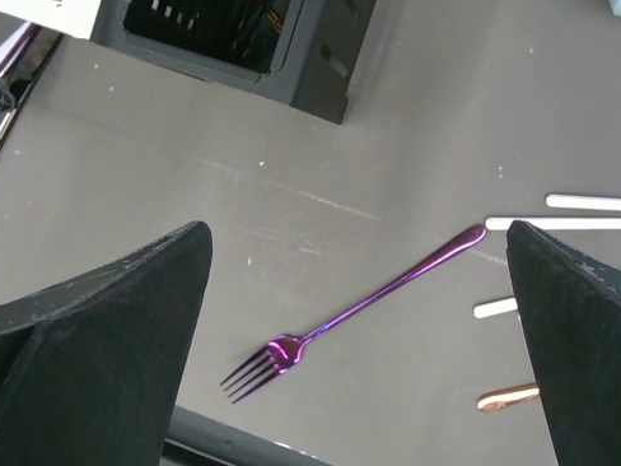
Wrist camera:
how far r the fingers from the purple fork @ (x=278, y=357)
Use cm. Roughly is fine. Just the number.
=> 25
